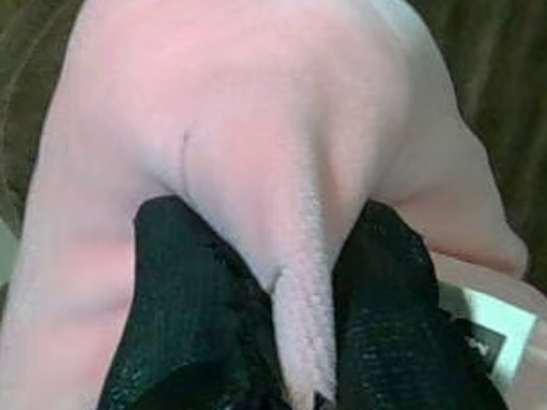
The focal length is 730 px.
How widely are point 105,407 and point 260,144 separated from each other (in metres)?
0.03

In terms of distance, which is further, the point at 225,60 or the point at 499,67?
the point at 499,67

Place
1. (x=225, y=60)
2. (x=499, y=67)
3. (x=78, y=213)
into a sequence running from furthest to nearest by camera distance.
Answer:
(x=499, y=67) > (x=78, y=213) > (x=225, y=60)

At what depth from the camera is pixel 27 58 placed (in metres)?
0.65

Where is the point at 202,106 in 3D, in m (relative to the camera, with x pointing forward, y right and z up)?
(0.085, -0.008, 0.011)

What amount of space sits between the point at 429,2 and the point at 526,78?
9.3 centimetres

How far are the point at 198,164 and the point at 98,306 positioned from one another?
0.156 ft

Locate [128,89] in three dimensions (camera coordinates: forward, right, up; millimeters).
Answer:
(106, -21, 17)

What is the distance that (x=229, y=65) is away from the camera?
0.297 feet

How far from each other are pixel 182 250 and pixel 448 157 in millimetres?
57

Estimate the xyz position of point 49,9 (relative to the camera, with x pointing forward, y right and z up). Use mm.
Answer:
(657, -209, 181)

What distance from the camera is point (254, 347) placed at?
0.06 m

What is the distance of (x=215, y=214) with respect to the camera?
0.07 m

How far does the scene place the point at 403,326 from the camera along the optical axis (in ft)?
0.21

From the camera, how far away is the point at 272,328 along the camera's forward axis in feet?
0.22

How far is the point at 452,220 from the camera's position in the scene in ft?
0.39

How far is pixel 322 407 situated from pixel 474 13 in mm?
503

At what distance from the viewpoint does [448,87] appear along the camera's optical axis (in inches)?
4.56

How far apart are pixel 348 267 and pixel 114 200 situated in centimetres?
5.1

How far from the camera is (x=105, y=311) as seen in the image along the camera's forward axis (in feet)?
0.38

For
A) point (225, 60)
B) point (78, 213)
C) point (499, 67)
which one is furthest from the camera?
point (499, 67)
